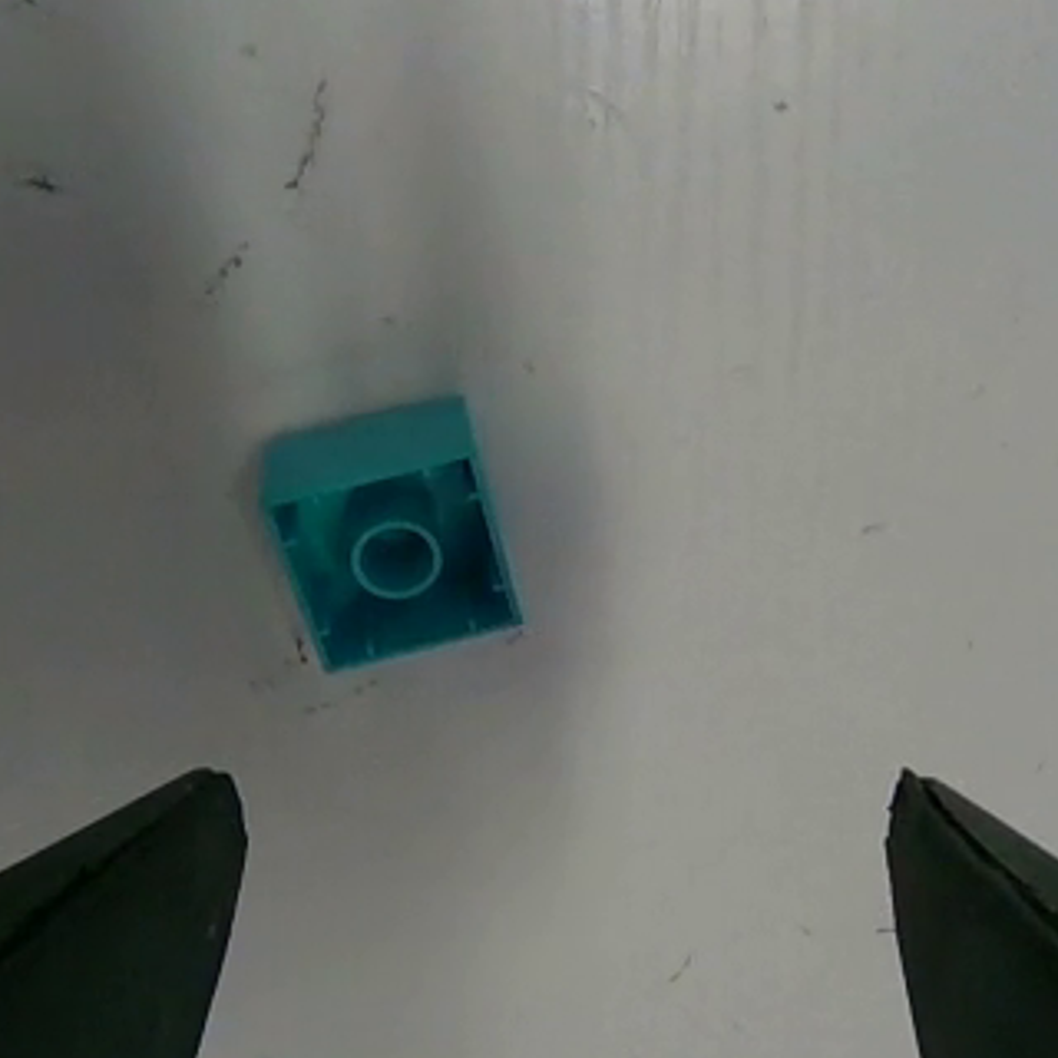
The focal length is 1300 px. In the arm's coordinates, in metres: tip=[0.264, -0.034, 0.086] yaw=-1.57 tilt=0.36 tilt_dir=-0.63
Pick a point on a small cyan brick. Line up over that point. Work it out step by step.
Small cyan brick: pixel (391, 533)
Going straight down, the gripper lands at: (493, 543)
Error right in the image ≈ -0.015 m
Error up in the image ≈ 0.001 m
Image right, in the arm's axes = (cos(yaw), sin(yaw)) = (cos(-1.57), sin(-1.57)) = (0.001, -1.000)
Image up, in the arm's axes = (-sin(yaw), cos(yaw)) = (1.000, 0.001)
Move = error right · image right + error up · image up = -0.015 · (0.001, -1.000) + 0.001 · (1.000, 0.001) = (0.001, 0.015) m
Goal = tip + move = (0.264, -0.034) + (0.001, 0.015) = (0.265, -0.019) m
Length of the move = √(0.001² + 0.015²) = 0.015 m
Lined up already (within 0.02 m)? 0.015 < 0.02, so yes
